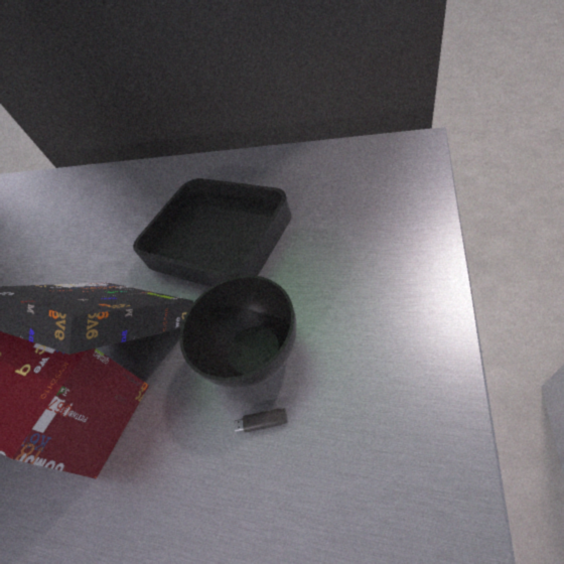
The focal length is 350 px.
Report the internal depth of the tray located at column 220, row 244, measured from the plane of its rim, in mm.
22 millimetres

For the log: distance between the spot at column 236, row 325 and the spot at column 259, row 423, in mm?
85 millimetres

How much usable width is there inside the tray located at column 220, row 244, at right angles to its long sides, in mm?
113 millimetres

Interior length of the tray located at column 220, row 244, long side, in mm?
131 millimetres

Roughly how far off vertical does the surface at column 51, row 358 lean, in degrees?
90°

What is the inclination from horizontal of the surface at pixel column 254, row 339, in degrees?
0°

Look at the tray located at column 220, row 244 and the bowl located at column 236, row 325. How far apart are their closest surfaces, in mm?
24 millimetres

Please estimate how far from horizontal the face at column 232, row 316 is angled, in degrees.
54°

